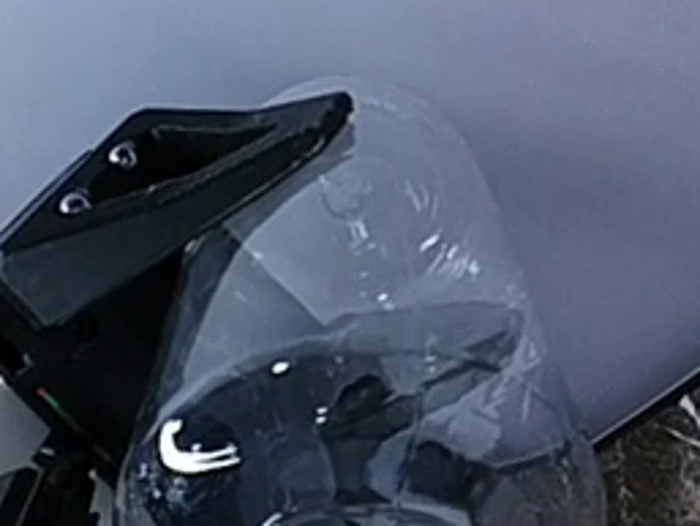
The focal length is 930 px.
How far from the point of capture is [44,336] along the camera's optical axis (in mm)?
195

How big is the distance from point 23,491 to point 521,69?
0.378 m

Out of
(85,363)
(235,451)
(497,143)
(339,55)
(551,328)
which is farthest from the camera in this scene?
(551,328)

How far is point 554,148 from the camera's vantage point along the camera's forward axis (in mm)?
511

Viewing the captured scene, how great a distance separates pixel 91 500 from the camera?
0.617 ft

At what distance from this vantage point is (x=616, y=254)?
0.552 metres

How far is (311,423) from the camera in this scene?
0.382 feet

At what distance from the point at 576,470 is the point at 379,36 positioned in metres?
0.370

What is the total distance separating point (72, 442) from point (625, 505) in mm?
413

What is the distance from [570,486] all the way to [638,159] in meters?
0.430

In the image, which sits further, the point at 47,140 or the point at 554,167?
the point at 554,167

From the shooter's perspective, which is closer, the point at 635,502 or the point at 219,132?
the point at 219,132

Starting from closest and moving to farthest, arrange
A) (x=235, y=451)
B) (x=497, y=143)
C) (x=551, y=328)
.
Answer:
(x=235, y=451), (x=497, y=143), (x=551, y=328)

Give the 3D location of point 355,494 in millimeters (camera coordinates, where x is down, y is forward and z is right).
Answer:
(28, 109, 1)

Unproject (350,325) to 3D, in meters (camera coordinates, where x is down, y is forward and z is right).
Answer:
(0.009, 0.129, 0.000)

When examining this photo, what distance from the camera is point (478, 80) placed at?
0.484m

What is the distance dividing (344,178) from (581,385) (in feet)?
1.529

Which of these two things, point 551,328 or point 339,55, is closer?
point 339,55

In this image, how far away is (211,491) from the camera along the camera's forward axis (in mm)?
119

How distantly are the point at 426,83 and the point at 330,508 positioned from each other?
0.395m

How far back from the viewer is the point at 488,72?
19.00 inches

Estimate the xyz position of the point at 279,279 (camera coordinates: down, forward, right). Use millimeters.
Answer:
(3, 150, -11)

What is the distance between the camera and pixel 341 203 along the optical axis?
6.59 inches
